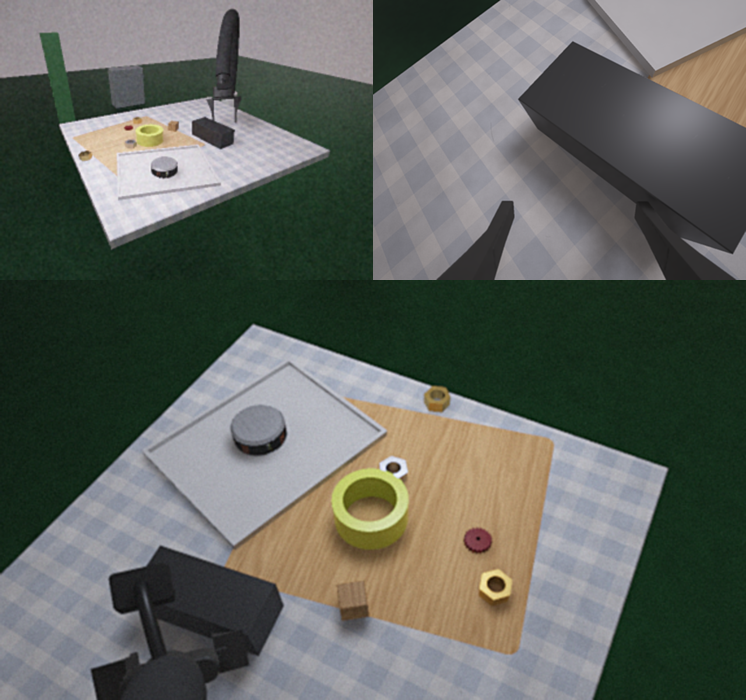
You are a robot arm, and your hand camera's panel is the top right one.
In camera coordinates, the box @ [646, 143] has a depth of 0.13 metres.
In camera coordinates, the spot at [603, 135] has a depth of 0.13 metres.
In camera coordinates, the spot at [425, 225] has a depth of 0.20 metres.
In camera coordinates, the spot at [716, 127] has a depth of 0.12 metres.
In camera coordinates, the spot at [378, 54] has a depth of 1.28 metres.
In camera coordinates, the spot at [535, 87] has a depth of 0.16 metres.
